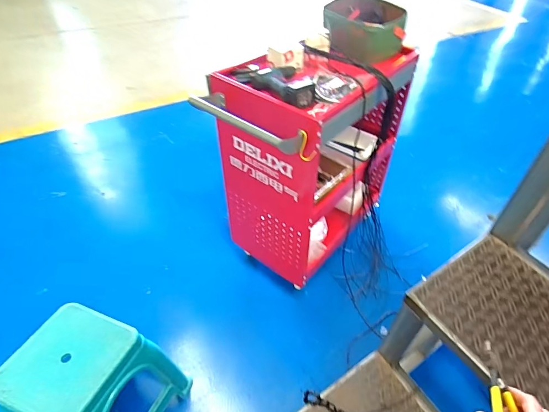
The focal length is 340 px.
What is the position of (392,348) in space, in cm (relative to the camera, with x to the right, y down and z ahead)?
(29.6, 35.4, 83.5)

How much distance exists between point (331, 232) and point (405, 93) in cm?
65.3

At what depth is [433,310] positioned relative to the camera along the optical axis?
2.140ft

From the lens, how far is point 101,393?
3.037 feet

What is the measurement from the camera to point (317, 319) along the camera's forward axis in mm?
1512

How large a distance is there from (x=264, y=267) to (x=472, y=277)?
107.7cm

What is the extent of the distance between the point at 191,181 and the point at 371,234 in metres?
1.50

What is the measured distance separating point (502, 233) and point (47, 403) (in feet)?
3.82

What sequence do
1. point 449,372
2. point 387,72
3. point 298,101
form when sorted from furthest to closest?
point 387,72, point 449,372, point 298,101

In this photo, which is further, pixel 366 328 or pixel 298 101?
pixel 366 328

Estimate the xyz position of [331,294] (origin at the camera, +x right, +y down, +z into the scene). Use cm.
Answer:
(26.7, 40.4, 156.4)

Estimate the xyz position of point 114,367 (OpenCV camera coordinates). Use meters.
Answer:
(-0.416, 0.427, 0.957)

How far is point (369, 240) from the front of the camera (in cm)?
161.5

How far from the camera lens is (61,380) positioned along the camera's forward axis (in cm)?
93.9

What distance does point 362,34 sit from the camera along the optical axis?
119.4 centimetres

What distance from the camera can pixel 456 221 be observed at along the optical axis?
184.4 centimetres

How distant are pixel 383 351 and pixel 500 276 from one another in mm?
338

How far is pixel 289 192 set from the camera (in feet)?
3.78

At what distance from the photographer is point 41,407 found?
901 millimetres

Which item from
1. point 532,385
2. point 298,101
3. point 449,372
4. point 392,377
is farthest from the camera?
point 449,372

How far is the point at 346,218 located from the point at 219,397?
0.85m

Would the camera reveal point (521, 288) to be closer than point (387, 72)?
Yes
